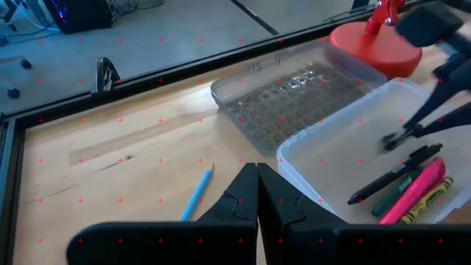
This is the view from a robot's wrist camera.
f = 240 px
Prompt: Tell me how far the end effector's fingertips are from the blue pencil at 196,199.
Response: I estimate 15.1 centimeters.

